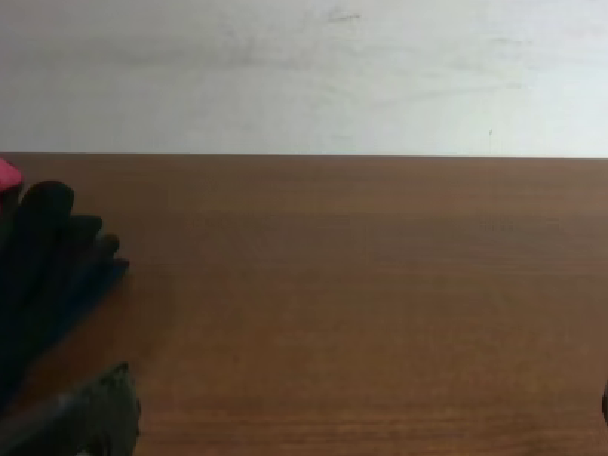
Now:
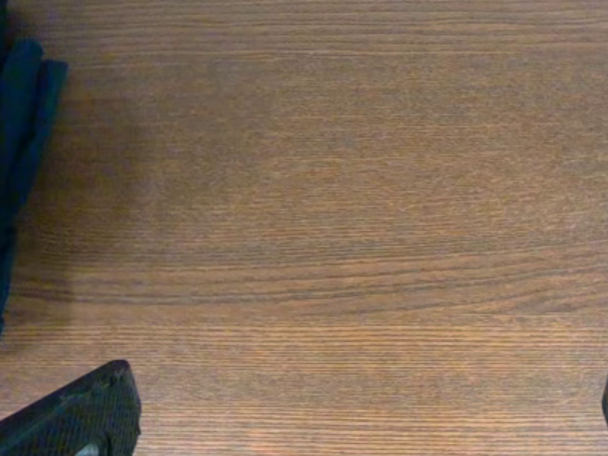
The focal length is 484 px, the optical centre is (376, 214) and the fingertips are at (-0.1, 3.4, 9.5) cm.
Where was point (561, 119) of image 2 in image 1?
[529, 316]
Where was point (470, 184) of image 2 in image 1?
[458, 357]
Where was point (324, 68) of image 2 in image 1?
[335, 279]
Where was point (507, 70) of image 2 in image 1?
[481, 285]
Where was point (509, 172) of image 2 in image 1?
[491, 349]
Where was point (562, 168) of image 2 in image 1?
[537, 348]
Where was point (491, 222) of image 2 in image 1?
[481, 385]
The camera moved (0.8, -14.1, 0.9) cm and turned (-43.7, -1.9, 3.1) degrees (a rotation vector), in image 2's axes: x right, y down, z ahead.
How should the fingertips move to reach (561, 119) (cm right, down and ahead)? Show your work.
In image 1: (529, 316)
Lens distortion: small
Corrected for the turn = (529, 316) rotated by (43.7, 1.9, -3.1) degrees = (568, -99)
Shift in y = -99 - 119 = -218 px
Pixels from centre = -99 - 214 = -313 px
Depth = (focal length × move down - pixels from centre × move ahead) / shift = (484 × (-14.1) - (-313) × 0.9) / (-218) = (-6824.4 - (-281.7)) / (-218) = -6542.7 / (-218) = 30.0 cm
Right of the camera = (x - centre x) × depth / focal length = (561 - 376) × 30.0 / 484 = 11.5 cm
Down from the camera = (y - centre y) × depth / focal length = (119 - 214) × 30.0 / 484 = -5.9 cm
From the fingertips = (right, down, depth) - fingertips = (11.5, -5.9, 30.0) - (-0.1, 3.4, 9.5) = (11.6, -9.3, 20.5) cm
Would closing now pinch that exact spot? no
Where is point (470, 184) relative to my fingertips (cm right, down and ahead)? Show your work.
In image 1: (458, 357)
Lens distortion: small
Corrected for the turn = (458, 357) rotated by (43.7, 1.9, -3.1) degrees = (480, -41)
Shift in y = -41 - 184 = -225 px
Pixels from centre = -41 - 214 = -255 px
Depth = (focal length × move down - pixels from centre × move ahead) / shift = (484 × (-14.1) - (-255) × 0.9) / (-225) = (-6824.4 - (-229.5)) / (-225) = -6594.9 / (-225) = 29.3 cm
Right of the camera = (x - centre x) × depth / focal length = (470 - 376) × 29.3 / 484 = 5.7 cm
Down from the camera = (y - centre y) × depth / focal length = (184 - 214) × 29.3 / 484 = -1.8 cm
From the fingertips = (right, down, depth) - fingertips = (5.7, -1.8, 29.3) - (-0.1, 3.4, 9.5) = (5.8, -5.2, 19.8) cm
Would closing now pinch that exact spot? no
